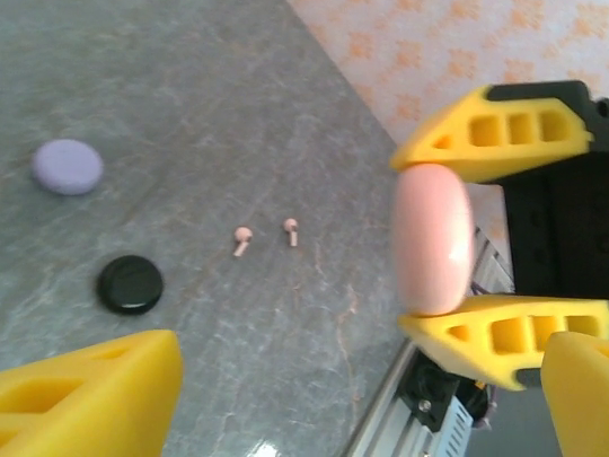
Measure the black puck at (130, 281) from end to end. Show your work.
Physical size ≈ 4.7 cm
Edges: (130, 255), (130, 315)
Size in the image = 315 - 255 = 60 px
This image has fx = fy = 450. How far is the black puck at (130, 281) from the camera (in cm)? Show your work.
Depth = focal length · physical size / size in the image = 450 · 4.7 / 60 = 35.2 cm
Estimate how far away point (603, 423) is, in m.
0.072
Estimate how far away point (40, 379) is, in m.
0.068
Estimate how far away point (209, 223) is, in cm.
44.4
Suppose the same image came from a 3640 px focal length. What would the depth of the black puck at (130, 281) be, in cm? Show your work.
Depth = focal length · physical size / size in the image = 3640 · 4.7 / 60 = 285.1 cm
